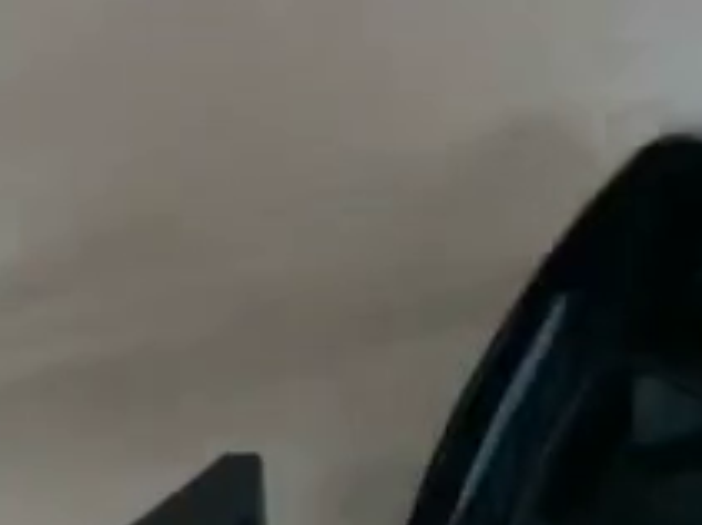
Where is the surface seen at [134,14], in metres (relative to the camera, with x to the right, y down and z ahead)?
(-0.026, -0.030, 0.132)

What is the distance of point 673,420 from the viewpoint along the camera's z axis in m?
0.12

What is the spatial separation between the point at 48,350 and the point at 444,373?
0.05 m

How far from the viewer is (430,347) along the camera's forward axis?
14.3cm

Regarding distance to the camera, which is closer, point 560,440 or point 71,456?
point 560,440

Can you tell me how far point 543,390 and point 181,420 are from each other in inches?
1.95

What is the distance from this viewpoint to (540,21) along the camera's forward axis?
141 millimetres

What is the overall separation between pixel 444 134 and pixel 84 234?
4.7 centimetres

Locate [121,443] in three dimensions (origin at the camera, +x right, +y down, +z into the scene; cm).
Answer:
(-3.0, 2.3, 13.8)

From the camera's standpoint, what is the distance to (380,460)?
0.14 meters

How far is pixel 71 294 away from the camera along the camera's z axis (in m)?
0.13

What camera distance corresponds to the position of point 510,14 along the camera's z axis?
140 millimetres

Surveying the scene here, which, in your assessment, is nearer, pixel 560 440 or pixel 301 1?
pixel 560 440

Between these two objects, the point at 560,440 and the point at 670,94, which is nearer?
the point at 560,440

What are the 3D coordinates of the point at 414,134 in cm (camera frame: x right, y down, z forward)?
(0.8, -1.6, 14.0)

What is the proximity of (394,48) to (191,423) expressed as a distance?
55 mm

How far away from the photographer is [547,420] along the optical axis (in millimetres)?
115

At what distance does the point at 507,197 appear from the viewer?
0.14m

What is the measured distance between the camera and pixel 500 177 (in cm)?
14.2

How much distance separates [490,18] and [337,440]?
58 mm

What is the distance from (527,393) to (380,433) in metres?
0.03
